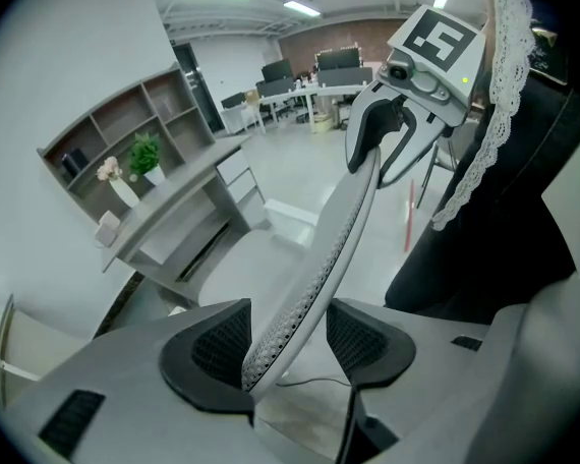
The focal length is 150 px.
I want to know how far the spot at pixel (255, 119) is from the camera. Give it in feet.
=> 12.1 feet.
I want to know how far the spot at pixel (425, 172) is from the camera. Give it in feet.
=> 4.1 feet.
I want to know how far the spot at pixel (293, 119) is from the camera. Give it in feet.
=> 11.0 feet.
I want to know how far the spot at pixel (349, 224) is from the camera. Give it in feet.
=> 0.3 feet.
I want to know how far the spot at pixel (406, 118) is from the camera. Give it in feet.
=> 0.4 feet.
